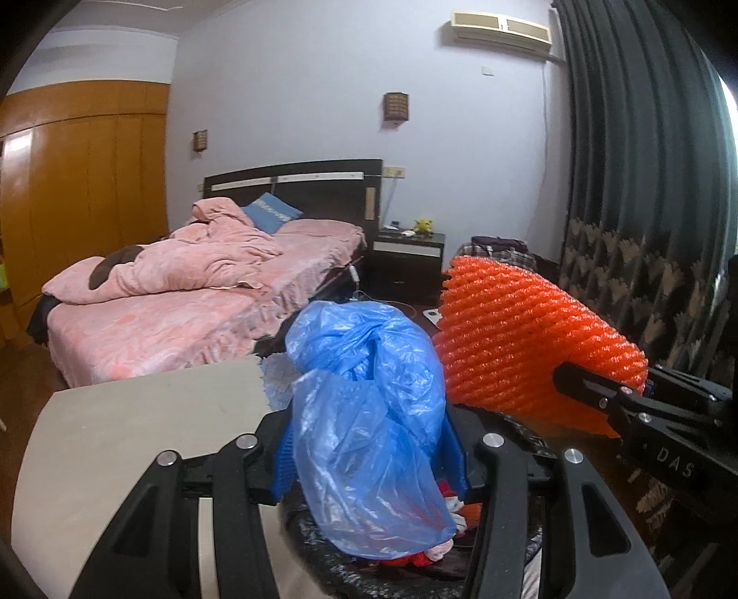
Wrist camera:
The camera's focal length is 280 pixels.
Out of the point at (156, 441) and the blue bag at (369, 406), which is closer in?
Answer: blue bag at (369, 406)
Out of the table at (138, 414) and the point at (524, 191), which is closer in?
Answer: table at (138, 414)
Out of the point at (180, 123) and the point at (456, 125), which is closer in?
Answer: point at (456, 125)
